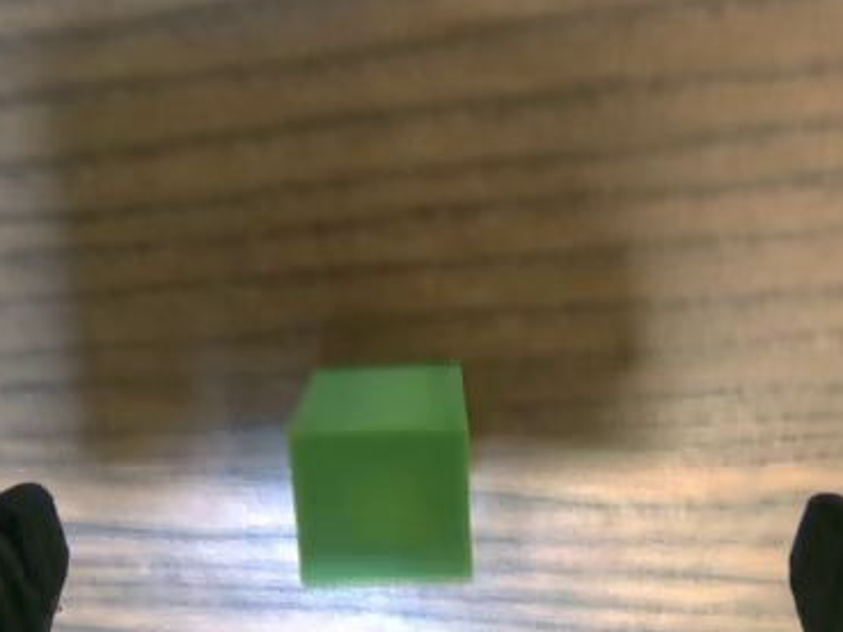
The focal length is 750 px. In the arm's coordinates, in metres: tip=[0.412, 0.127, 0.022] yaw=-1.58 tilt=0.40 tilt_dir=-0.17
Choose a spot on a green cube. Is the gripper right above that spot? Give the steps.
Green cube: at (383, 475)
Going straight down, the gripper lands at: (430, 522)
Offset right in the image ≈ -0.006 m
Offset up in the image ≈ 0.006 m
Image right, in the arm's axes = (cos(yaw), sin(yaw)) = (cos(-1.58), sin(-1.58)) = (-0.009, -1.000)
Image up, in the arm's axes = (-sin(yaw), cos(yaw)) = (1.000, -0.009)
Move = offset right * image right + offset up * image up = -0.006 * (-0.009, -1.000) + 0.006 * (1.000, -0.009) = (0.006, 0.006) m
Target = tip + move = (0.412, 0.127) + (0.006, 0.006) = (0.418, 0.133) m
Length of the move = sqrt(0.006^2 + 0.006^2) = 0.008 m
Lined up (within 0.02 m)? 0.008 < 0.02, so yes
